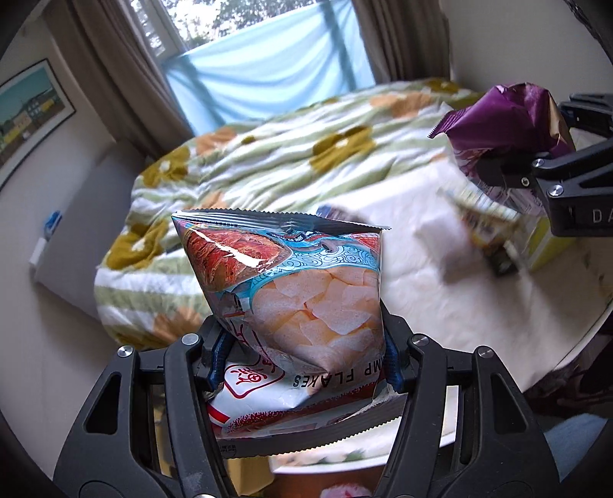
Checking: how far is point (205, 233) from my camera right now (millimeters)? 94 millimeters
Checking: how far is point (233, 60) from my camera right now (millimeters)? 1082 millimeters
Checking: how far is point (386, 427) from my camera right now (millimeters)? 199 millimeters
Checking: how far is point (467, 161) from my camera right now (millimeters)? 127 millimeters
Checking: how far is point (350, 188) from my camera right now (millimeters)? 706 millimeters
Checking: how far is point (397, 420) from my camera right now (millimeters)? 200 millimeters
